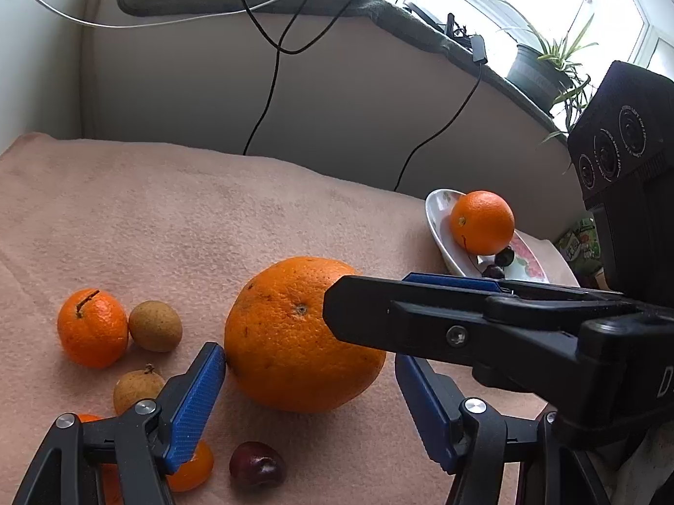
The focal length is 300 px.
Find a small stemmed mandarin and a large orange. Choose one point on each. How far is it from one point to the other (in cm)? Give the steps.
Small stemmed mandarin: pixel (93, 328), depth ≈ 10.1 cm
Large orange: pixel (304, 334), depth ≈ 10.6 cm
Difference across the image ≈ 9.0 cm
Depth difference = 10.6 − 10.1 = 0.5 cm
Distance = √(difference across the image² + depth difference²) = √(9.0² + 0.5²) = 9.0 cm
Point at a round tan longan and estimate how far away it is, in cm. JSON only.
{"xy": [154, 326], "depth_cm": 12.1}
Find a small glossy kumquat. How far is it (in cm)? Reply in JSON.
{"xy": [193, 471], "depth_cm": 9.1}
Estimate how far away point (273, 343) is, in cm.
10.6
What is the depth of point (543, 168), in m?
0.47
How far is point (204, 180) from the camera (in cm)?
21.5
